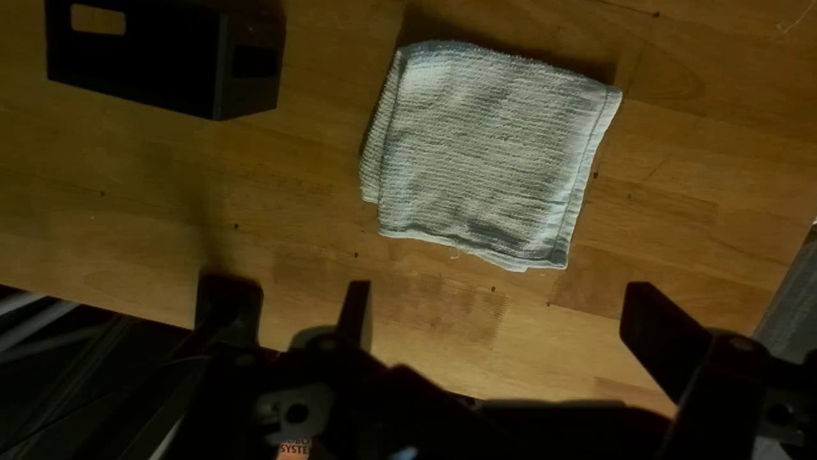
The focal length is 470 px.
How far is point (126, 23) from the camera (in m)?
0.47
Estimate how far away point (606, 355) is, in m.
0.56
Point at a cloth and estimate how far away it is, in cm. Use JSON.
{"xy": [489, 156], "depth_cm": 47.2}
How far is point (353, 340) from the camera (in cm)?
12.2
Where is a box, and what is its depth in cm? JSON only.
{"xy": [146, 63], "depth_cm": 39.4}
